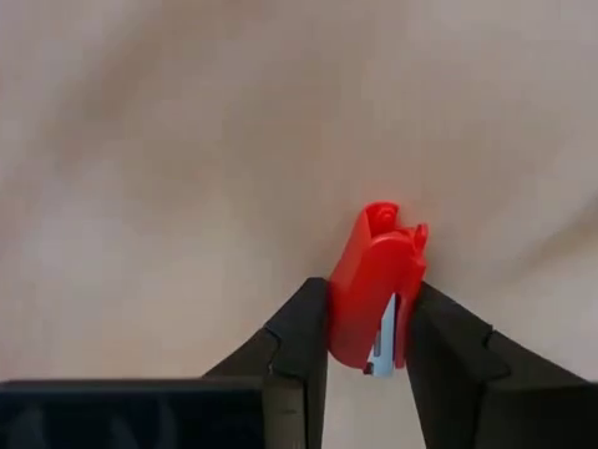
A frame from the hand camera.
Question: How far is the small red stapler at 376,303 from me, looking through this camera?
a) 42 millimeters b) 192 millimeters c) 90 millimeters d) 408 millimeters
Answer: c

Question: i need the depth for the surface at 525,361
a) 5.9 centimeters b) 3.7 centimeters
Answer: a

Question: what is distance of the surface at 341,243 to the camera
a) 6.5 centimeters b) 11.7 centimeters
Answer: b

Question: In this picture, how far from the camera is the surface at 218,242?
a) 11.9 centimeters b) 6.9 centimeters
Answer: a

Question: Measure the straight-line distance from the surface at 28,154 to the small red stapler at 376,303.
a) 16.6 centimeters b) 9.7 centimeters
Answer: b

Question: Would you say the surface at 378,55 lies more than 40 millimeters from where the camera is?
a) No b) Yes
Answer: b

